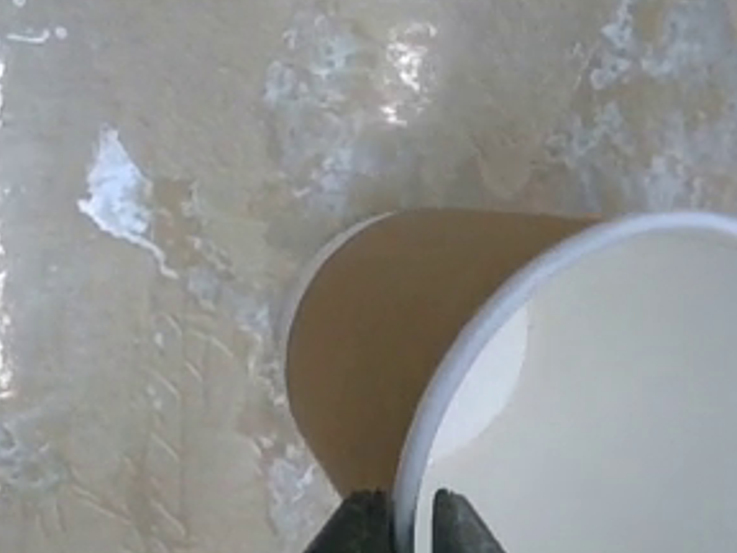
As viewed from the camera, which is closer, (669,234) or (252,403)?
(669,234)

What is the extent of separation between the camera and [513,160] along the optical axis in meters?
0.24

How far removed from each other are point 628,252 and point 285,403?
11.0cm

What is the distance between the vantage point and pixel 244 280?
0.791 ft

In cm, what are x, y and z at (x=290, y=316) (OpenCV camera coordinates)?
(-1.8, 1.0, 24.1)

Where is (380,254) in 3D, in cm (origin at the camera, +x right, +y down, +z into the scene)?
(0.2, -0.4, 20.5)

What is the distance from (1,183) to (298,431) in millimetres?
89

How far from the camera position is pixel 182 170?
234 millimetres

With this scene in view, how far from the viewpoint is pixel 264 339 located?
0.24m

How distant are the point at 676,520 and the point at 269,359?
0.11 meters

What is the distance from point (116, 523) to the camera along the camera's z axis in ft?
0.82

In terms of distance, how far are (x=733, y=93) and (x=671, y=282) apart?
9.4 centimetres

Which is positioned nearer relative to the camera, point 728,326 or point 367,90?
point 728,326

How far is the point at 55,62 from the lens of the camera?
0.23 meters

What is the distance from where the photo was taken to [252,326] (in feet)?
0.80

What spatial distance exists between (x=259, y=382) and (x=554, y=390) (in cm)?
8.0

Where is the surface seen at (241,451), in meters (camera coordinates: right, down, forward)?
(-0.031, 0.044, 0.250)

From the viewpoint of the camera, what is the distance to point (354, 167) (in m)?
0.24

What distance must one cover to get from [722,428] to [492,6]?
0.11 metres

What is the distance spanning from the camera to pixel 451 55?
9.23 inches

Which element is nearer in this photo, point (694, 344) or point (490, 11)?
point (694, 344)
